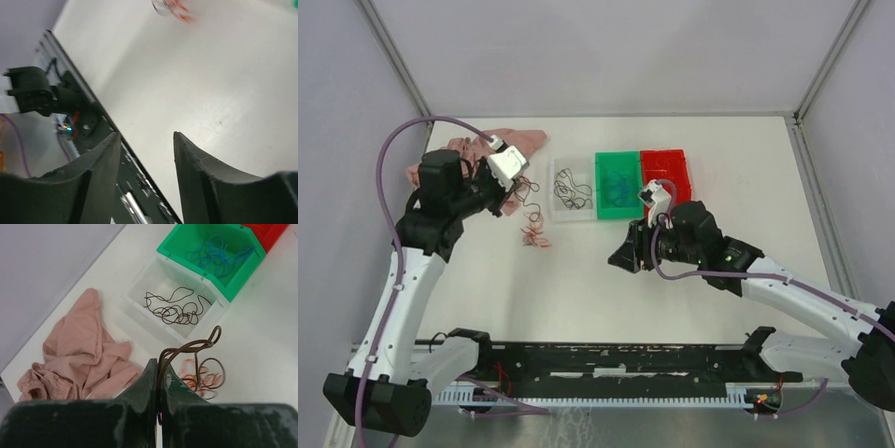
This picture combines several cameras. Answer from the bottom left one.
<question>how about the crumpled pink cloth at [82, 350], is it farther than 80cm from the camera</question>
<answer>no</answer>
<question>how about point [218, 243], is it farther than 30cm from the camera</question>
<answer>yes</answer>
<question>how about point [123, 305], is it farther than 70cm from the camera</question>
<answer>no</answer>
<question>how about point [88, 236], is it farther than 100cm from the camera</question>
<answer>no</answer>
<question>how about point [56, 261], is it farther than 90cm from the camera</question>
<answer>no</answer>
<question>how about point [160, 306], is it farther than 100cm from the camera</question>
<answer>no</answer>
